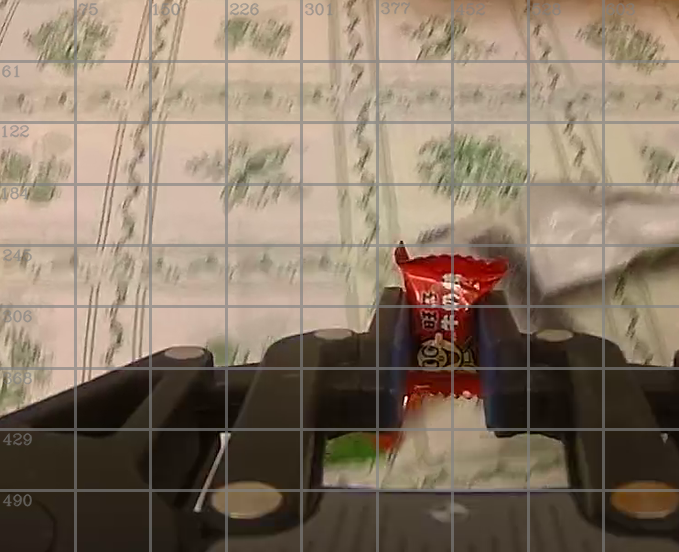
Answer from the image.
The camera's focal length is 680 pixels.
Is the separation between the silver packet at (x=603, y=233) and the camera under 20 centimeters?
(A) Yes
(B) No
B
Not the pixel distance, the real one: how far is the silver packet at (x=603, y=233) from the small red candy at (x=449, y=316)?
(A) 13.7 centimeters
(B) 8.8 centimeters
A
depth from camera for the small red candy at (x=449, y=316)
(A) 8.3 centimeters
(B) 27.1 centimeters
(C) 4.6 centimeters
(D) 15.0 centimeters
D
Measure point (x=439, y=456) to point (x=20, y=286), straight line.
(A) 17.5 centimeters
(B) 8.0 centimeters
A
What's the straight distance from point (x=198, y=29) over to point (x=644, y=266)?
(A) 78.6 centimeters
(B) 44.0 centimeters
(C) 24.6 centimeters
C
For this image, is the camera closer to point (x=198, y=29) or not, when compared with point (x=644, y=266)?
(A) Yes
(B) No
B
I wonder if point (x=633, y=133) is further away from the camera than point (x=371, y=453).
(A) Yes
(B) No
A
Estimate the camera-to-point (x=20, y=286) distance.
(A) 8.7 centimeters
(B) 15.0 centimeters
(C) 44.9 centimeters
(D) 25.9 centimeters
D
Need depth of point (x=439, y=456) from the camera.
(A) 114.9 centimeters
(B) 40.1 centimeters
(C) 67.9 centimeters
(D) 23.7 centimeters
D
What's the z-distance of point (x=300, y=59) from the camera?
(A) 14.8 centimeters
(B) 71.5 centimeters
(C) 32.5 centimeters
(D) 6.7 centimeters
C
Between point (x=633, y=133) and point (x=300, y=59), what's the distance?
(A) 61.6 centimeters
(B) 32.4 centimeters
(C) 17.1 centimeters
C
